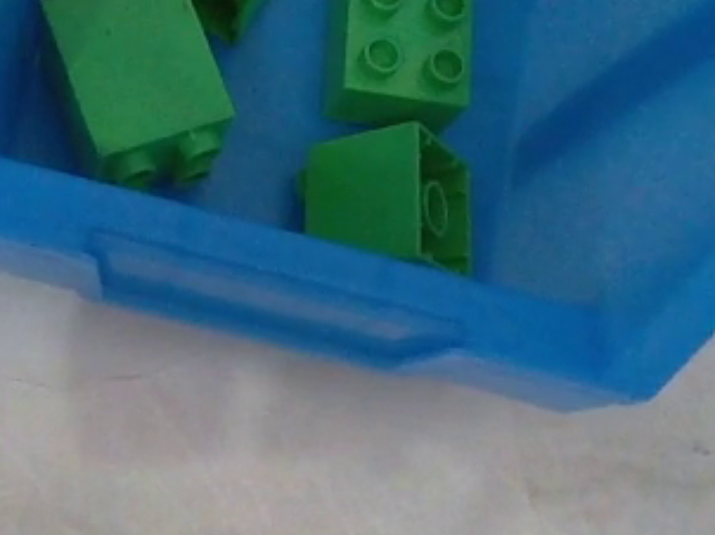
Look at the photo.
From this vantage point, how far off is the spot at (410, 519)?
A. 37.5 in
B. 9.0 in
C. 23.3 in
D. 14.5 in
B. 9.0 in
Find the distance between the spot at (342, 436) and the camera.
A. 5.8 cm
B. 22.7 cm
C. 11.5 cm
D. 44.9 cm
B. 22.7 cm
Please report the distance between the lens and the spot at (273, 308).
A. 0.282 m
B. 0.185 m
B. 0.185 m
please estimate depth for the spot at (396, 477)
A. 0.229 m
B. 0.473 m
A. 0.229 m
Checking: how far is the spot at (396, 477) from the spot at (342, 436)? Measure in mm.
17 mm
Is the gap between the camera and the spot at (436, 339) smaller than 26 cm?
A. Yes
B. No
A. Yes
